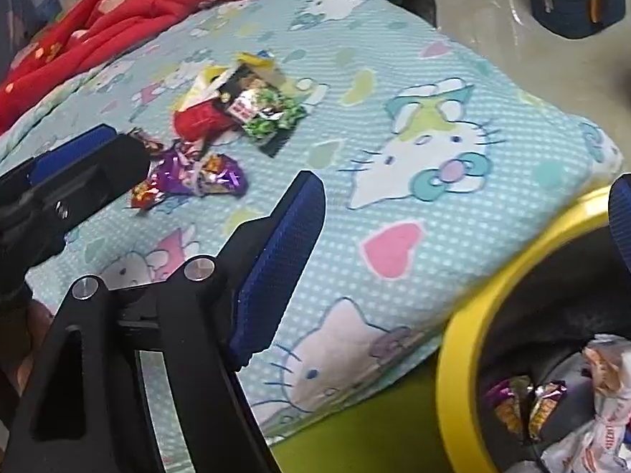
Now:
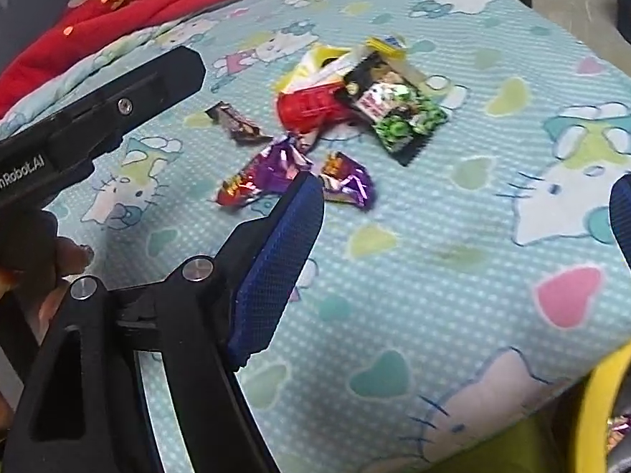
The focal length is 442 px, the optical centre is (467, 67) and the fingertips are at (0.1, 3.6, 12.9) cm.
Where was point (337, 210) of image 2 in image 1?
[219, 200]
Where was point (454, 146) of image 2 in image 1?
[311, 135]
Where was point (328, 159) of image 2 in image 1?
[209, 159]
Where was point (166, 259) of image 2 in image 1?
[99, 264]
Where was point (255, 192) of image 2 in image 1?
[159, 195]
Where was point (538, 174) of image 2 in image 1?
[378, 149]
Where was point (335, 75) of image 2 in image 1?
[216, 89]
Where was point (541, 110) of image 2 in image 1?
[383, 94]
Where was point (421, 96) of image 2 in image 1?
[282, 96]
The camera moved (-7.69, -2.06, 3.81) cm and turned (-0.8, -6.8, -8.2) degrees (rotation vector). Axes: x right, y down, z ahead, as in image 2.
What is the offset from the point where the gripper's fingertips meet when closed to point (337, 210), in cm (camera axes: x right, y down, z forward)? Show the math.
In image 1: (219, 200)
Lens distortion: too large to triangulate
Estimated depth ≈ 25.5 cm
Right of the camera ≈ -8.0 cm
Down from the camera ≈ 8.8 cm
Offset = (right, down, depth) - fingertips = (-8.0, 8.8, 25.5) - (0.1, 3.6, 12.9) = (-8.1, 5.2, 12.6) cm
Would closing now pinch that exact spot? no
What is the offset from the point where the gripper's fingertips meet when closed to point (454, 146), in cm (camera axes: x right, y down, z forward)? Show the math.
In image 1: (311, 135)
Lens distortion: too large to triangulate
Estimated depth ≈ 29.0 cm
Right of the camera = (x - centre x) · depth / focal length = (454 - 467) · 29.0 / 442 = -0.9 cm
Down from the camera = (y - centre y) · depth / focal length = (146 - 67) · 29.0 / 442 = 5.2 cm
Offset = (right, down, depth) - fingertips = (-0.9, 5.2, 29.0) - (0.1, 3.6, 12.9) = (-1.0, 1.6, 16.1) cm
Would closing now pinch that exact spot? no
